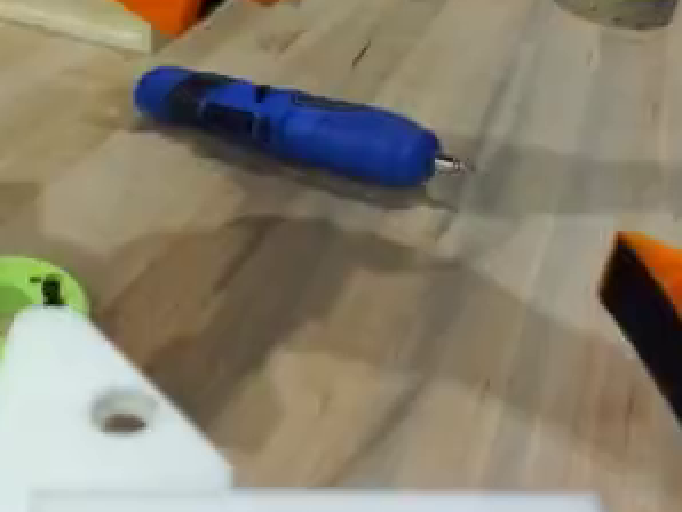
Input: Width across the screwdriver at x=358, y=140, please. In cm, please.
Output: 4.0
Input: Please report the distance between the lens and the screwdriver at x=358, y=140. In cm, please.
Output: 50.3
